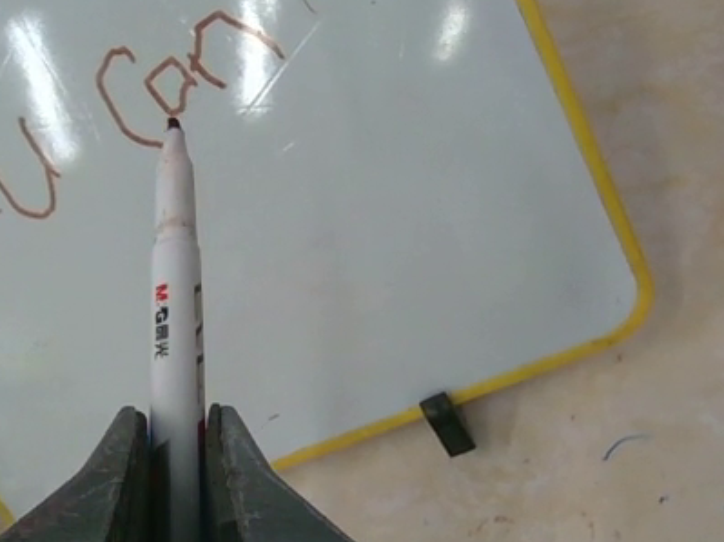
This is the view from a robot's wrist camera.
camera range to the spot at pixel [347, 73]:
31.5 cm.
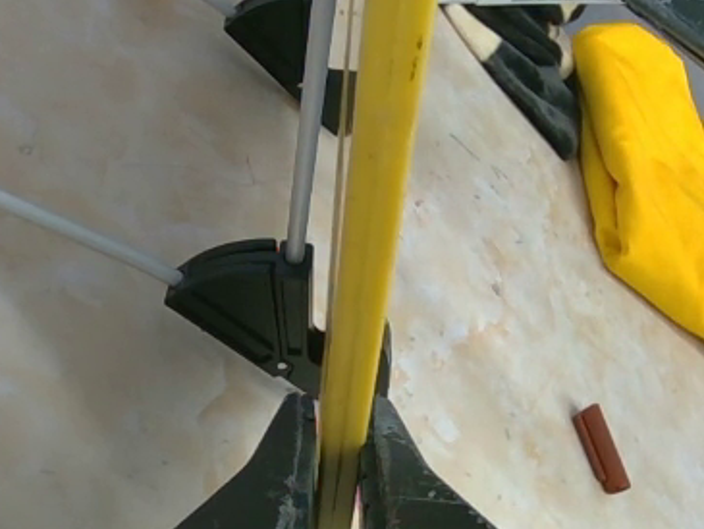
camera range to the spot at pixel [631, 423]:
42.9 cm.
